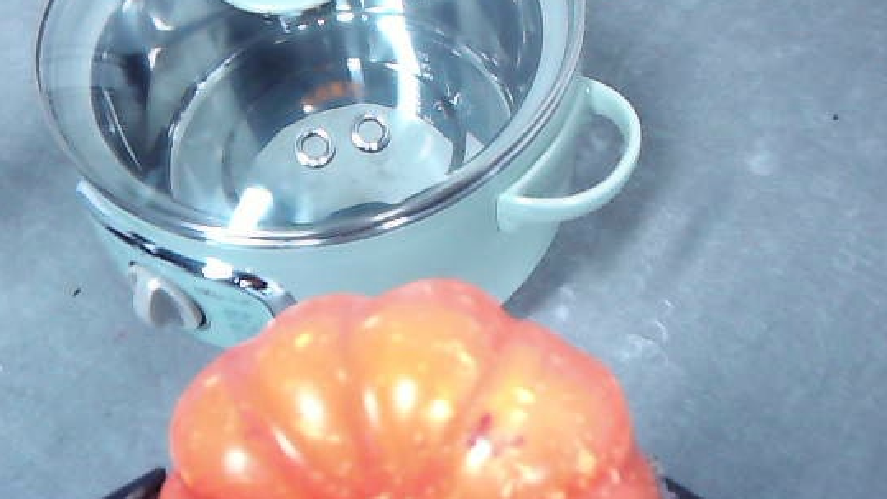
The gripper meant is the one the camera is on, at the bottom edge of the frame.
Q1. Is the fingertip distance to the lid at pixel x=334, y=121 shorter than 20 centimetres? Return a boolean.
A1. false

